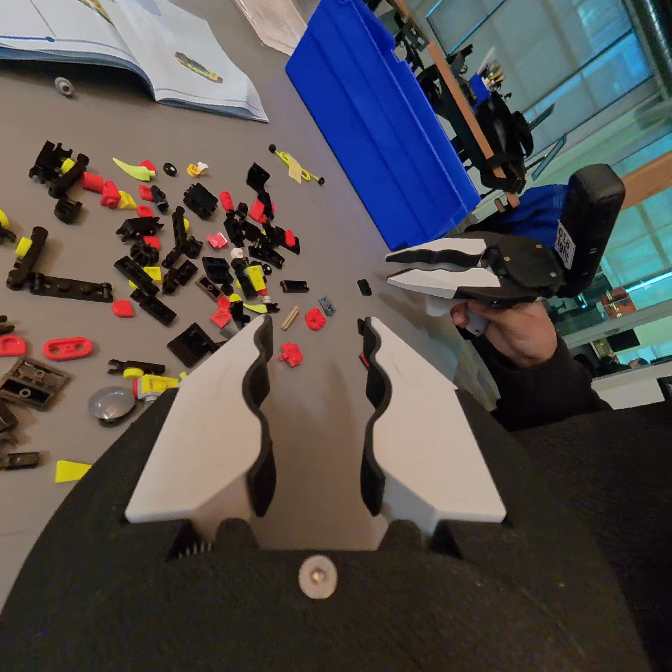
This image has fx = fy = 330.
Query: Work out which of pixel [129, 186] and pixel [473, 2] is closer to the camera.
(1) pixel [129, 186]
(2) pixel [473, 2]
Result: (1)
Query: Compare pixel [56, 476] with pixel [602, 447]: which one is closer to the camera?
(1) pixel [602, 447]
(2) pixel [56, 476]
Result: (2)
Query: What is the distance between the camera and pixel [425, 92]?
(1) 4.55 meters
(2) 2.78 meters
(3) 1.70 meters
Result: (3)
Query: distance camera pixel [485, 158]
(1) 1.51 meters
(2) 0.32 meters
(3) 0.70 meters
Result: (1)
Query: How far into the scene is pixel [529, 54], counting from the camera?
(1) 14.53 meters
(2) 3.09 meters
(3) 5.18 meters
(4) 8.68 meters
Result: (3)
